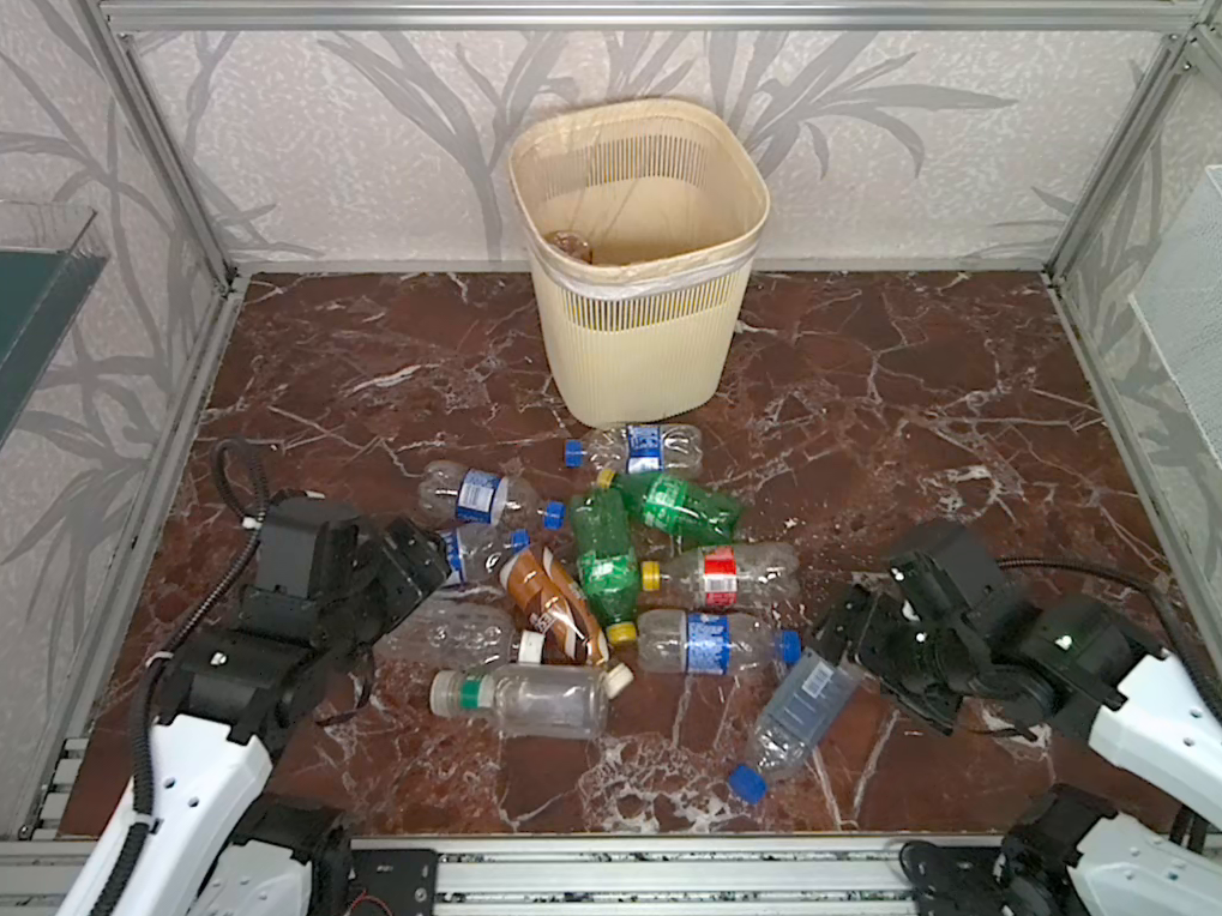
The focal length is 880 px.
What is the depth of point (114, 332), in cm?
103.9
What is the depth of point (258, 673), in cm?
53.7
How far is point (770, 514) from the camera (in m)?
1.00
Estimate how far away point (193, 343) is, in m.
1.22
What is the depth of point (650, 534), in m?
0.97
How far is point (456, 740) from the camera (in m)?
0.84
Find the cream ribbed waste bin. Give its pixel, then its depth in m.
(644, 222), 1.105 m
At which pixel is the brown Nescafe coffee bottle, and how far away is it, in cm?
(541, 576), 88.3 cm
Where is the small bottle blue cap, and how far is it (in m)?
(627, 449), 1.009 m
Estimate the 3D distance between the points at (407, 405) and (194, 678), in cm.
57.5
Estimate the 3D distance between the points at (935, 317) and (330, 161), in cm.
83.3
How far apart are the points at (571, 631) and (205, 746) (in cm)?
40.9
